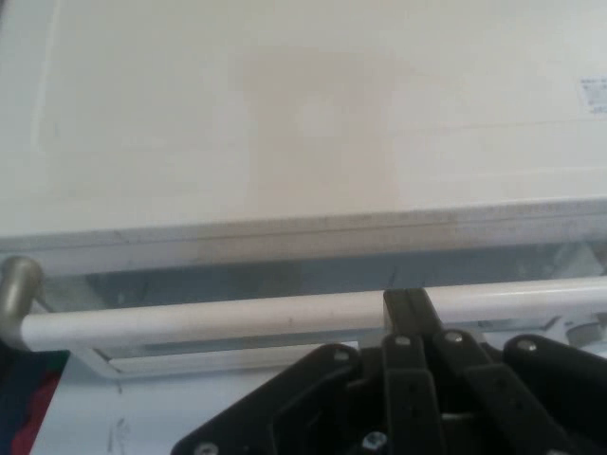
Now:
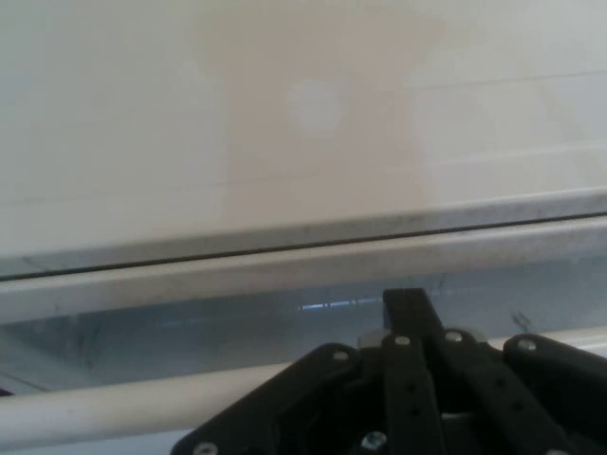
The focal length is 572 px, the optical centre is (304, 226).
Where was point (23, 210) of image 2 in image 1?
[115, 201]
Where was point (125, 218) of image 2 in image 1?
[179, 209]
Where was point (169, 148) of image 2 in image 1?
[208, 165]
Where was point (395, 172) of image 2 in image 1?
[354, 186]
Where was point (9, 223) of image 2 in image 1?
[106, 209]
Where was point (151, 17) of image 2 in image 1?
[199, 79]
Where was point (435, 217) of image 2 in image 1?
[380, 216]
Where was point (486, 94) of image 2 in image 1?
[419, 137]
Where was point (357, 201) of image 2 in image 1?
[328, 203]
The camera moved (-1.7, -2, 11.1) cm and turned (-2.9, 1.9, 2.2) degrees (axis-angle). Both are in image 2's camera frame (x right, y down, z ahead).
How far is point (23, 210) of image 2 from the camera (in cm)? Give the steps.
In image 1: (115, 201)
Lens distortion: small
With the camera's turn undone = (115, 201) rotated by (2.9, -1.9, -2.2) degrees = (92, 179)
Shift in x = 92 - 23 = 69 px
Pixels from centre = 92 - 304 = -212 px
Depth = (focal length × move right - pixels from centre × move ahead) / shift = (572 × (-1.7) - (-212) × 11.1) / 69 = (-972.4 - (-2353.2)) / 69 = 1380.8 / 69 = 20.0 cm
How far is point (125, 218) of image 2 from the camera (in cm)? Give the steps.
In image 1: (179, 209)
Lens distortion: small
With the camera's turn undone = (179, 209) rotated by (2.9, -1.9, -2.2) degrees = (157, 185)
Shift in y = 185 - 218 = -33 px
Pixels from centre = 185 - 226 = -41 px
Depth = (focal length × move down - pixels from centre × move ahead) / shift = (572 × (-2) - (-41) × 11.1) / (-33) = (-1144 - (-455.1)) / (-33) = -688.9 / (-33) = 20.9 cm
